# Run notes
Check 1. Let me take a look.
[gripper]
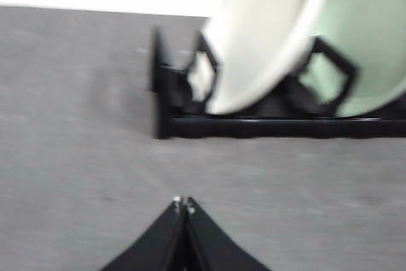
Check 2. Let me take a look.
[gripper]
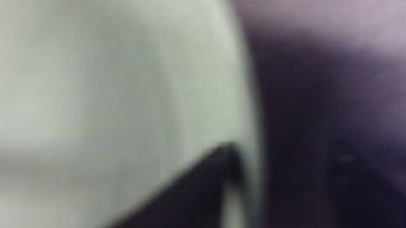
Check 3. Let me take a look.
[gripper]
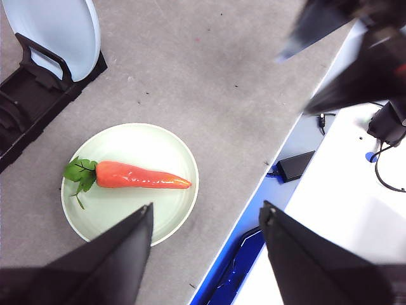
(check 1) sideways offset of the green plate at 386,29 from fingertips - right 21.9 centimetres
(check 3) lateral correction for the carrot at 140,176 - left
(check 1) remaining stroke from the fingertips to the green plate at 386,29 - 31.7 centimetres
